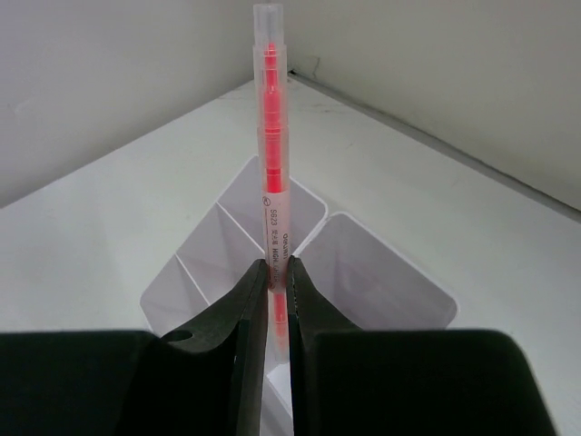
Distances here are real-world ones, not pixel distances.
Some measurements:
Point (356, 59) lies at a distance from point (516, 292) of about 39 cm.
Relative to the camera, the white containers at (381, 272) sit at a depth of 22 cm.
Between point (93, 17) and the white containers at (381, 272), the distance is 56 cm.
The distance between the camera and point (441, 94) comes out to 44 cm.
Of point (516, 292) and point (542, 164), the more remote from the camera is point (542, 164).
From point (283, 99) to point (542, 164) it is 38 cm.
